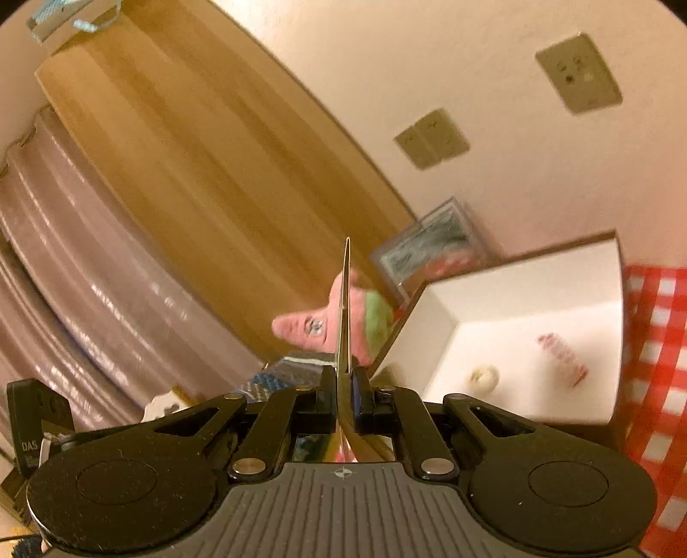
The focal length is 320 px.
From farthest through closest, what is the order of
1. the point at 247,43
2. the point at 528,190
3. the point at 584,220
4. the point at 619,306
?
the point at 247,43, the point at 528,190, the point at 584,220, the point at 619,306

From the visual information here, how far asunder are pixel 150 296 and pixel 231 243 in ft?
3.158

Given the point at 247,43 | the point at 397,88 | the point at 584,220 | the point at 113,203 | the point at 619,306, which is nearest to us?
the point at 619,306

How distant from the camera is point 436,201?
0.681 m

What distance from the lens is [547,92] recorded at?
0.283 meters

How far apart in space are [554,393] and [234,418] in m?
0.392

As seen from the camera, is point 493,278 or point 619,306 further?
point 493,278

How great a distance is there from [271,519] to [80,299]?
68.15 inches

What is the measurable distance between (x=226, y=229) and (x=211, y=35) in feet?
1.764

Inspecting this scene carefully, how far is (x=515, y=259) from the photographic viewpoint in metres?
0.401

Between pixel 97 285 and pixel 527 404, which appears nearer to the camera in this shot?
pixel 527 404

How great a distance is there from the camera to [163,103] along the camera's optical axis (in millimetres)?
558

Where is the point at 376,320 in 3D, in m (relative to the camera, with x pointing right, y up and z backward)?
(0.066, -0.046, -0.636)

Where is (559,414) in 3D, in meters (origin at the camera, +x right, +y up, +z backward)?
(0.256, -0.139, -0.298)

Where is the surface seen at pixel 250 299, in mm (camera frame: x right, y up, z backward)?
(-202, -6, -681)

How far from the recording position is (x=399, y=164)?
67.1cm

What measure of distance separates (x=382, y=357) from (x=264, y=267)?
349mm

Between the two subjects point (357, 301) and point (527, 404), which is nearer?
point (527, 404)

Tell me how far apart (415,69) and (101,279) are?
5.083ft

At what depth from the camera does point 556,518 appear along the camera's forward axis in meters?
0.036

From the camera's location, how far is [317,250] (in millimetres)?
720

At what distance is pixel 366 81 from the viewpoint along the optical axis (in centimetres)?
52.0

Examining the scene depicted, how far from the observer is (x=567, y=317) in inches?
15.23
